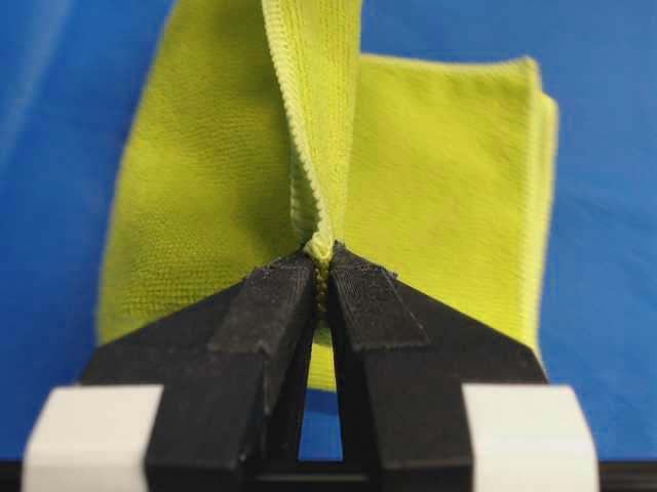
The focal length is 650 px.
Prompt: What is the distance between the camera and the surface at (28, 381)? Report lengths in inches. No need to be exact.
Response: I'd estimate 7 in.

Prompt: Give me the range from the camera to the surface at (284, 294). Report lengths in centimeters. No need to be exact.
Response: 11 cm.

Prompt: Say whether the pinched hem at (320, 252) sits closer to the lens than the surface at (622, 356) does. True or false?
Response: True.

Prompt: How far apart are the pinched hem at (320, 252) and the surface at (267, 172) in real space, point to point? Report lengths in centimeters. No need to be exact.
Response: 5 cm

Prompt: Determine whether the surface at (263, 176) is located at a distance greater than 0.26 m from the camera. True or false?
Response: False.

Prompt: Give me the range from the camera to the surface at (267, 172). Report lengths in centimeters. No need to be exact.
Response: It's about 18 cm away.

